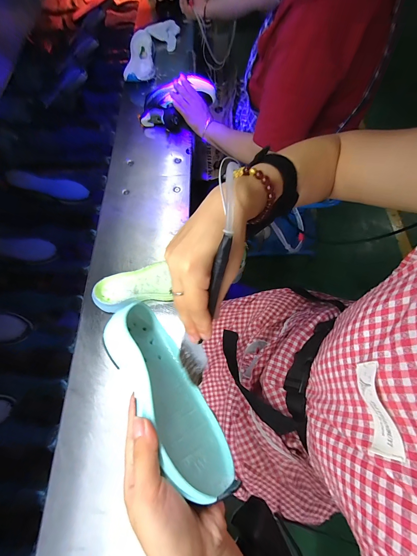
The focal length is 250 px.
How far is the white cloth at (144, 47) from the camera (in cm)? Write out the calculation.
Edge pixels: (158, 22), (142, 81)
True span ≈ 22.5 cm
Apparent span = √((158 - 142)² + (81 - 22)²) = 61 px
Distance from the camera = focal length × true span / apparent span = 250 × 22.5 / 61 = 92.2 cm
